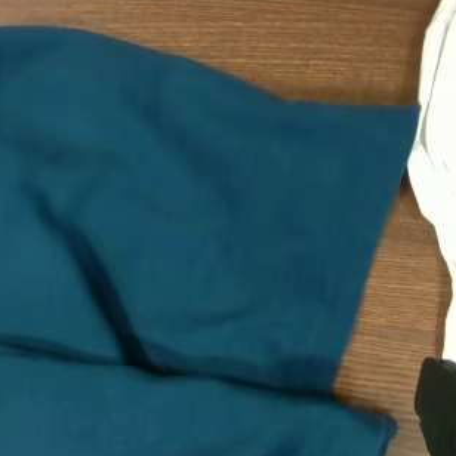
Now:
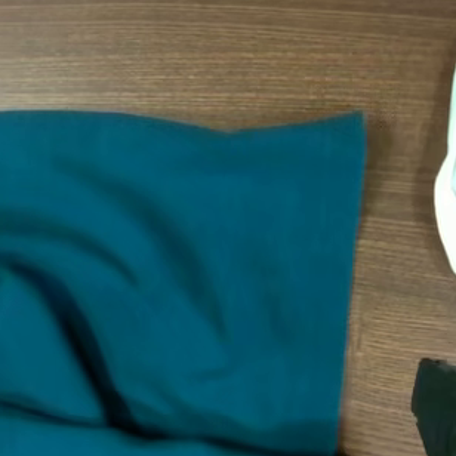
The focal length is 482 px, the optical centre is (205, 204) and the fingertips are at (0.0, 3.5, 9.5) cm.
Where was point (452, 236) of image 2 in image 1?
[421, 184]
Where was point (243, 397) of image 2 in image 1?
[254, 338]
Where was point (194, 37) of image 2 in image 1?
[189, 8]
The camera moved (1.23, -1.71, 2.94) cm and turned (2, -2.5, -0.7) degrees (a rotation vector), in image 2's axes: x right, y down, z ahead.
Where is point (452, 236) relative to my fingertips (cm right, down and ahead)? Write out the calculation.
Same point in image 1: (421, 184)
Lens distortion: small
Corrected for the turn = (421, 184) rotated by (-2, 2.5, 0.7) degrees = (447, 203)
Shift in y = 203 - 236 = -33 px
Pixels from centre = 203 - 204 = -1 px
Depth = (focal length · move down - pixels from centre · move ahead) / shift = (482 · (-1.71) - (-1) · 2.94) / (-33) = (-824.22 - (-2.94)) / (-33) = -821.28 / (-33) = 24.9 cm
Right of the camera = (x - centre x) · depth / focal length = (452 - 205) · 24.9 / 482 = 12.8 cm
Down from the camera = (y - centre y) · depth / focal length = (236 - 204) · 24.9 / 482 = 1.7 cm
Offset = (right, down, depth) - fingertips = (12.8, 1.7, 24.9) - (0.0, 3.5, 9.5) = (12.8, -1.8, 15.4) cm
Between the fingers? no
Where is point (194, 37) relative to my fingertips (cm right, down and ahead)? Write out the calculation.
Same point in image 1: (189, 8)
Lens distortion: small
Corrected for the turn = (189, 8) rotated by (-2, 2.5, 0.7) degrees = (212, 27)
Shift in x = 212 - 194 = 18 px
Pixels from centre = 212 - 205 = 7 px
Depth = (focal length · move right - pixels from centre · move ahead) / shift = (482 · 1.23 - 7 · 2.94) / 18 = (592.86 - 20.58) / 18 = 572.28 / 18 = 31.8 cm
Right of the camera = (x - centre x) · depth / focal length = (194 - 205) · 31.8 / 482 = -0.7 cm
Down from the camera = (y - centre y) · depth / focal length = (37 - 204) · 31.8 / 482 = -11.0 cm
Offset = (right, down, depth) - fingertips = (-0.7, -11.0, 31.8) - (0.0, 3.5, 9.5) = (-0.7, -14.5, 22.3) cm
Between the fingers? no
